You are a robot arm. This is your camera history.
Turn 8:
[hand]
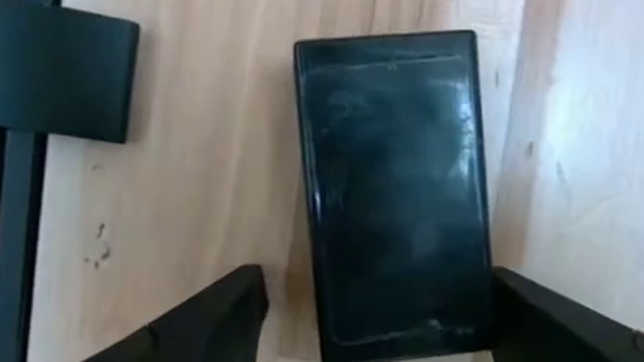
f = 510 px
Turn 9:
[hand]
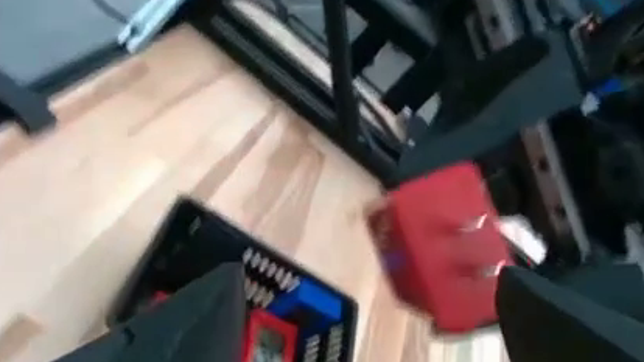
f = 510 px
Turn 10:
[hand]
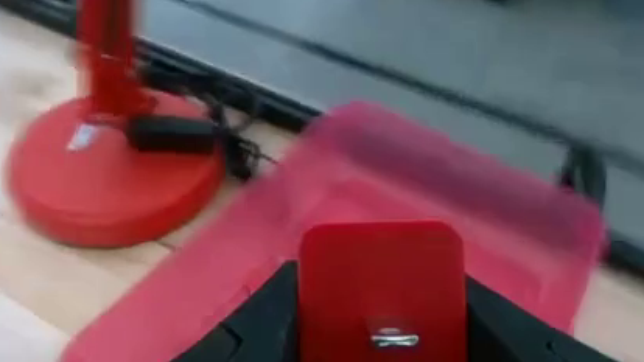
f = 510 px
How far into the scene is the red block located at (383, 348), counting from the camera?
The camera is 82mm from the red block located at (383, 348).

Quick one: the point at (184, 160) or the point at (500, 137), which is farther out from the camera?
The point at (500, 137), by depth.

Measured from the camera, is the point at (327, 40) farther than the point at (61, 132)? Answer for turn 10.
yes

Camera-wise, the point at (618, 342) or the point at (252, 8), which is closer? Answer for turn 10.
The point at (618, 342), I think.

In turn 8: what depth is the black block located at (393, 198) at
It's roughly 88mm from the lens.

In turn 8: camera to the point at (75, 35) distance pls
The camera is 93mm from the point at (75, 35).

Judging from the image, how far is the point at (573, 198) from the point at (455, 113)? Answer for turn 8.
Approximately 36mm.

